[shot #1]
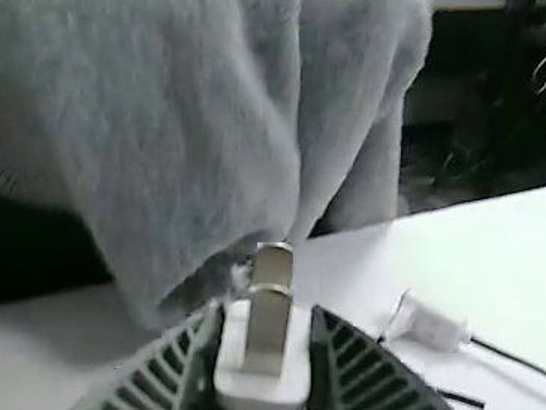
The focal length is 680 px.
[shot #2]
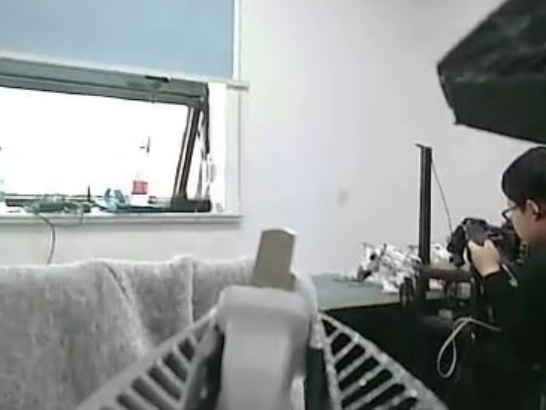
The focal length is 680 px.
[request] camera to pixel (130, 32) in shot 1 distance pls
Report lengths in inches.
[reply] 13.8 inches
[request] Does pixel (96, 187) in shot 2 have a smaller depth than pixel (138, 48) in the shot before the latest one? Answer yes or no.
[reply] no
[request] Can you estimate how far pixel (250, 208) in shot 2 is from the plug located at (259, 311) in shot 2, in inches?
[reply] 95.3 inches
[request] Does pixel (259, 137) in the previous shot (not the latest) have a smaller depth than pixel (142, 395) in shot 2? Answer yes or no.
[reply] no
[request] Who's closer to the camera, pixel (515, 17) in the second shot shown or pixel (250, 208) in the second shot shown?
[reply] pixel (515, 17) in the second shot shown
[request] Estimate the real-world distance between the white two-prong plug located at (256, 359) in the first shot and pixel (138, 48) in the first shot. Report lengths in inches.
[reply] 10.7 inches
